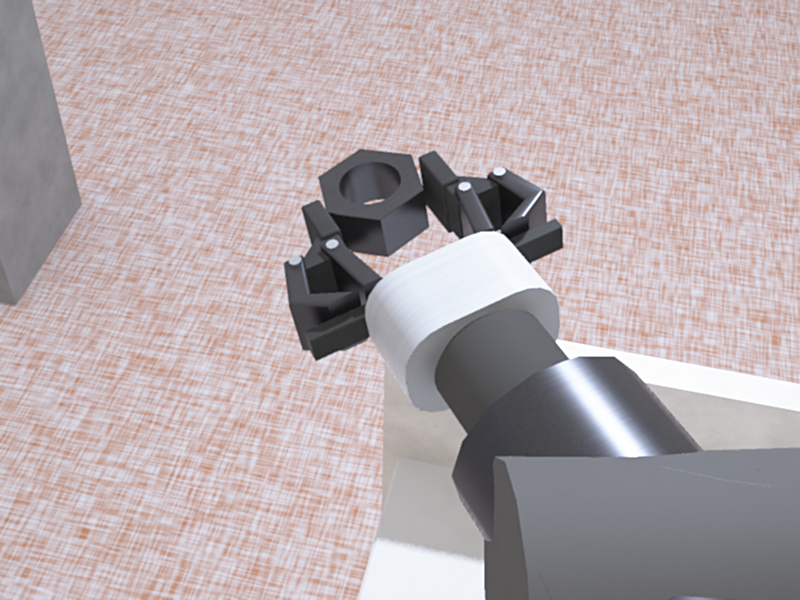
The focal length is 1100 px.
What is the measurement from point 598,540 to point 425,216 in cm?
19.1

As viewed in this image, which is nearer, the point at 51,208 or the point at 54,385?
the point at 54,385

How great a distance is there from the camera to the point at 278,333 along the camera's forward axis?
5.424ft

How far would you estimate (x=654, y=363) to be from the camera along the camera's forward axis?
2.098 feet

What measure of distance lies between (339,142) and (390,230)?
1.573m

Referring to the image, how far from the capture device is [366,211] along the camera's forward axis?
42.0cm

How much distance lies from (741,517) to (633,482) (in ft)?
0.091

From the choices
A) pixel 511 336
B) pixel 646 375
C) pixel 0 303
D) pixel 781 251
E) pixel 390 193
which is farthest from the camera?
pixel 781 251

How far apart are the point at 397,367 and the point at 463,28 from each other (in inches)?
76.94

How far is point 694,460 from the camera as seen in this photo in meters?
0.297

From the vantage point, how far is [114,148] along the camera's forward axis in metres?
1.946

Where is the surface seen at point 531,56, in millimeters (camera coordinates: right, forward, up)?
(260, 2173, 481)

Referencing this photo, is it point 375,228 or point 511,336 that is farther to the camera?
point 375,228

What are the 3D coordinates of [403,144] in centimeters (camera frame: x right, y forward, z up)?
(0.6, 197.2, 27.9)

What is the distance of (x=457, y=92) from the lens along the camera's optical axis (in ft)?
6.840

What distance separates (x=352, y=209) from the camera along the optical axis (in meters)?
0.422

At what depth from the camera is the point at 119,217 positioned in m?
1.822

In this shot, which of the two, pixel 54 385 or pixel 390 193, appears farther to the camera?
pixel 54 385

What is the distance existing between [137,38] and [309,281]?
1.916 metres

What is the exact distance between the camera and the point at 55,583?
4.461 ft

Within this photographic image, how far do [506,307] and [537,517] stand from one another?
0.351 feet

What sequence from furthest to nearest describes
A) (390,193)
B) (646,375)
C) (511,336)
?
1. (646,375)
2. (390,193)
3. (511,336)

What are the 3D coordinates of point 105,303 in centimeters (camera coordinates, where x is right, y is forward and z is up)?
(-45.1, 168.7, -0.5)
